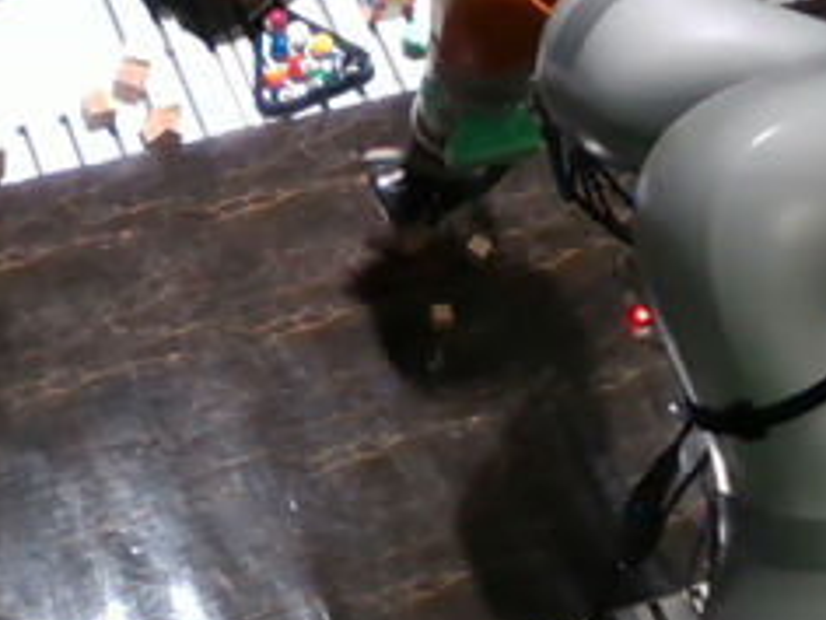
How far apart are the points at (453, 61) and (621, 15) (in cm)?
26.7
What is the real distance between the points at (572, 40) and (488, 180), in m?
0.456
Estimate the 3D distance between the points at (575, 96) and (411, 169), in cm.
41.4
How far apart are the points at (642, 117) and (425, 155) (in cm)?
42.1
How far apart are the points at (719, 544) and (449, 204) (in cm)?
61.5
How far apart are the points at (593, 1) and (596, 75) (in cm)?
5.5
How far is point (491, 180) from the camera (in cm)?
148.9
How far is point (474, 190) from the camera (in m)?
1.506
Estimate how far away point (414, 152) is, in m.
1.423
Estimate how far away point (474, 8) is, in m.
1.175
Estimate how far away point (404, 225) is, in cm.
153.4
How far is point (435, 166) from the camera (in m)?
1.408
